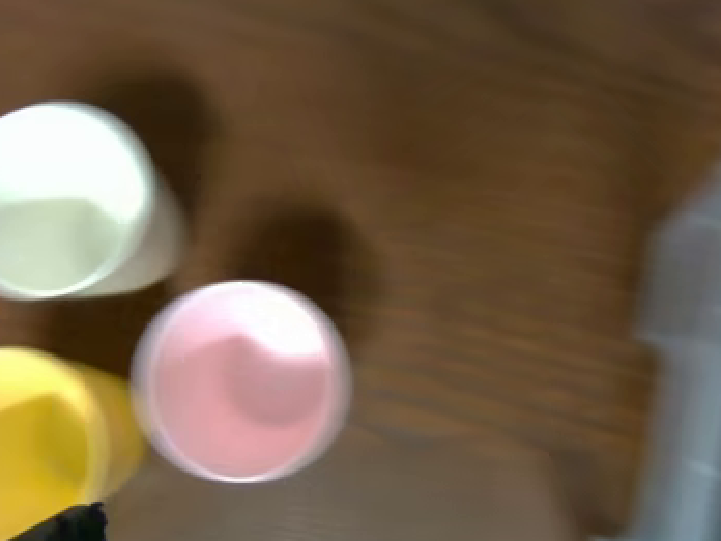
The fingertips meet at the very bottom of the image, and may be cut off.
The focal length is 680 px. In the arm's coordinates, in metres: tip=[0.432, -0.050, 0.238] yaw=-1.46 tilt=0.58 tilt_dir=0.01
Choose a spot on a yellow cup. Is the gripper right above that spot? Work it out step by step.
Yellow cup: at (17, 442)
Where the gripper would land: (387, 426)
Offset right in the image ≈ -0.170 m
Offset up in the image ≈ -0.008 m
Image right, in the arm's axes = (cos(yaw), sin(yaw)) = (cos(-1.46), sin(-1.46)) = (0.111, -0.994)
Image up, in the arm's axes = (-sin(yaw), cos(yaw)) = (0.994, 0.111)
Move = offset right * image right + offset up * image up = -0.170 * (0.111, -0.994) + (-0.008) * (0.994, 0.111) = (-0.027, 0.168) m
New position = tip + move = (0.432, -0.050) + (-0.027, 0.168) = (0.405, 0.118) m
Distance to move = sqrt((-0.027)^2 + 0.168^2) = 0.170 m
Lined up (within 0.02 m)? 0.170 >= 0.02, so no
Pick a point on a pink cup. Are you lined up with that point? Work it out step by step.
Pink cup: at (239, 369)
Where the gripper would land: (387, 426)
Offset right in the image ≈ -0.073 m
Offset up in the image ≈ 0.027 m
Image right, in the arm's axes = (cos(yaw), sin(yaw)) = (cos(-1.46), sin(-1.46)) = (0.111, -0.994)
Image up, in the arm's axes = (-sin(yaw), cos(yaw)) = (0.994, 0.111)
Move = offset right * image right + offset up * image up = -0.073 * (0.111, -0.994) + 0.027 * (0.994, 0.111) = (0.019, 0.076) m
New position = tip + move = (0.432, -0.050) + (0.019, 0.076) = (0.451, 0.026) m
Distance to move = sqrt(0.019^2 + 0.076^2) = 0.078 m
Lined up (within 0.02 m)? 0.078 >= 0.02, so no
